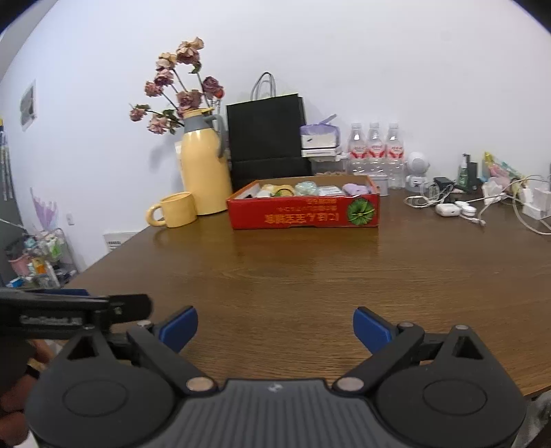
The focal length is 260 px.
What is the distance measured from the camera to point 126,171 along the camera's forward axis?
1.037m

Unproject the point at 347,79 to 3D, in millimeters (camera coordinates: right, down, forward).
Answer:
(230, -552, 689)

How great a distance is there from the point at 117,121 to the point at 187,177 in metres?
0.694

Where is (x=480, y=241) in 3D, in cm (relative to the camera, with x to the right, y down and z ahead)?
(39.6, -1.1, 38.6)

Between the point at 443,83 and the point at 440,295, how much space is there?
778 millimetres

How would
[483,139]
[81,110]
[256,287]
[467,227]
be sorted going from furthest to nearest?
[81,110], [483,139], [467,227], [256,287]

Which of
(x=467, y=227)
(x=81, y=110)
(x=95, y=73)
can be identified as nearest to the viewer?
(x=467, y=227)

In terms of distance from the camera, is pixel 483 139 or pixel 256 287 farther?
pixel 483 139

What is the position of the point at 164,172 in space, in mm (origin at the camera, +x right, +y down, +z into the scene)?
(-491, -325, 995)

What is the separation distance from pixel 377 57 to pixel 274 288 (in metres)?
0.810

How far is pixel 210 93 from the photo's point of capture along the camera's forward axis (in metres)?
0.648

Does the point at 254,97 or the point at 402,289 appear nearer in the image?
the point at 402,289

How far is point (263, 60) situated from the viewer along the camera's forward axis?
0.716 meters

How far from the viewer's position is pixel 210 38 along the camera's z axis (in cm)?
70.0

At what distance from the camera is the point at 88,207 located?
1.201m

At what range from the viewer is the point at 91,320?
115 mm

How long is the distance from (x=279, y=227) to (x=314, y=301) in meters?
0.265

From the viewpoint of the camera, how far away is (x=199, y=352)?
25.4 centimetres

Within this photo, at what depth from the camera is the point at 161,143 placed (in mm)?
940

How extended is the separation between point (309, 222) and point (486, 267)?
1.175ft

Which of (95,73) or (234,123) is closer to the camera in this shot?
(234,123)

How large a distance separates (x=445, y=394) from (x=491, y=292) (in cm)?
33.4

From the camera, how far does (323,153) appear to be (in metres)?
0.681
